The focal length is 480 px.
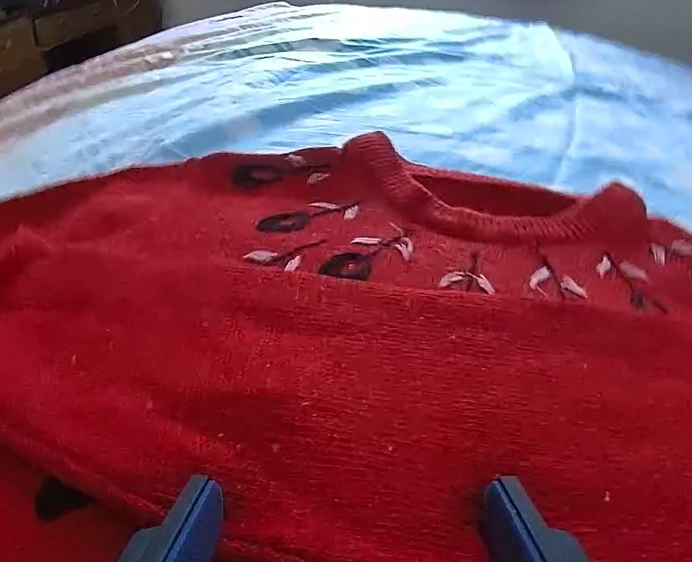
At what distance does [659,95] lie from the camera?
528 mm

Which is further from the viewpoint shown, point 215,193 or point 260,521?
point 215,193

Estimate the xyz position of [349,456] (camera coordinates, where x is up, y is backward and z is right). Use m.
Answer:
(-0.045, -0.118, 0.001)

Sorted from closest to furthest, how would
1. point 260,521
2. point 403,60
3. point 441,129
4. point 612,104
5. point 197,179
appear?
point 260,521, point 197,179, point 441,129, point 612,104, point 403,60

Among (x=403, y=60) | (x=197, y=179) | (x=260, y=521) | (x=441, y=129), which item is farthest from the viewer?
(x=403, y=60)

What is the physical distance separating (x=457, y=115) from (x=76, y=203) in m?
0.278

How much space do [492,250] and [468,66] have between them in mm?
410

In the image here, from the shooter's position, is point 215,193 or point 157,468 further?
point 215,193

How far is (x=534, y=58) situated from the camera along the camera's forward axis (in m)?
0.612

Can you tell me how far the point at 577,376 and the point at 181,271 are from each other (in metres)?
0.152

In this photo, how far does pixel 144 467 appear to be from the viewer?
0.114m

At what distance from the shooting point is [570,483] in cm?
10.7

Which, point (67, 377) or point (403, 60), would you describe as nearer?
point (67, 377)

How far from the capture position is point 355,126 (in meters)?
0.339

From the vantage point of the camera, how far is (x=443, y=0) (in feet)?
5.752

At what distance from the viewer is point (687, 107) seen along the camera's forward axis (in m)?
0.501

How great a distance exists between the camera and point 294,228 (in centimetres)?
22.0

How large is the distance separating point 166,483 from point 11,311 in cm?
12.4

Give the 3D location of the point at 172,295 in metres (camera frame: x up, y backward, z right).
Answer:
(-0.004, -0.176, -0.066)

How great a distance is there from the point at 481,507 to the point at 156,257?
6.45 inches

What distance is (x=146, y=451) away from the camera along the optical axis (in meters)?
0.119

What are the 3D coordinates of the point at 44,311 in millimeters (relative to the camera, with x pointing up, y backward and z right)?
(-8, -173, -125)

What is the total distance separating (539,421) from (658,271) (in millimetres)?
118
